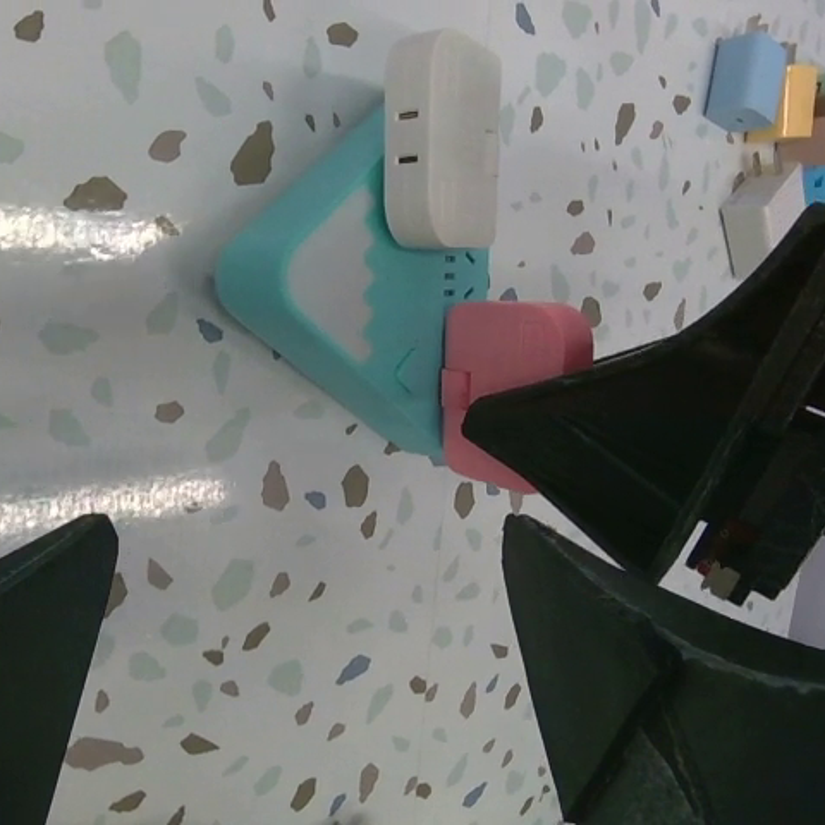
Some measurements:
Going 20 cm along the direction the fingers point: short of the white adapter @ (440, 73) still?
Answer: No.
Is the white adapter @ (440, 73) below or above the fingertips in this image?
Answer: The white adapter @ (440, 73) appears above the fingertips in the image.
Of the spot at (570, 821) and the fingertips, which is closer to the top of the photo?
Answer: The fingertips are closer to the top edge than the spot at (570, 821).
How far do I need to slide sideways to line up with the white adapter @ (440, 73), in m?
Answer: 0.038 m right or so.
